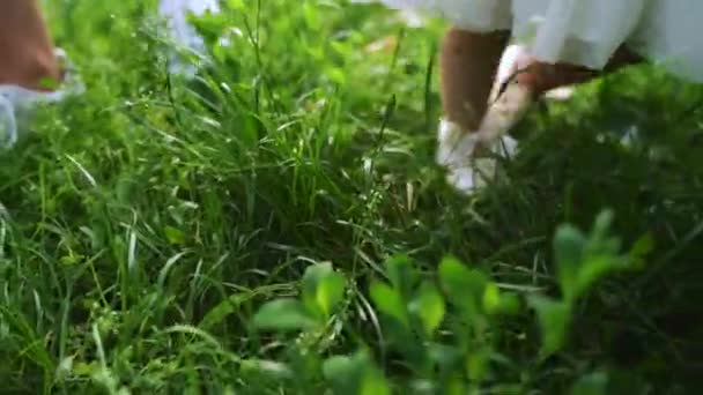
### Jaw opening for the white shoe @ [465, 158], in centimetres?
7 cm wide.

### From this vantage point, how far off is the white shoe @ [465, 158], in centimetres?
Looks like 191 cm.

